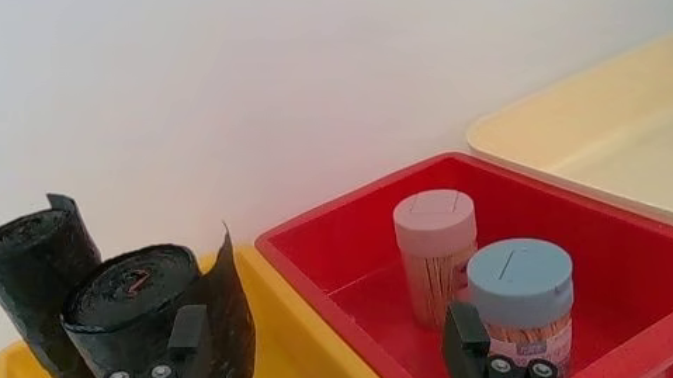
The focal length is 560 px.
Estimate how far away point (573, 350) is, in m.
0.331
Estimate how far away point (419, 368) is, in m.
0.351
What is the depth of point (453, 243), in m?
0.339
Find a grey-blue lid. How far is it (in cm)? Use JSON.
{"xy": [520, 276], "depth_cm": 27.4}
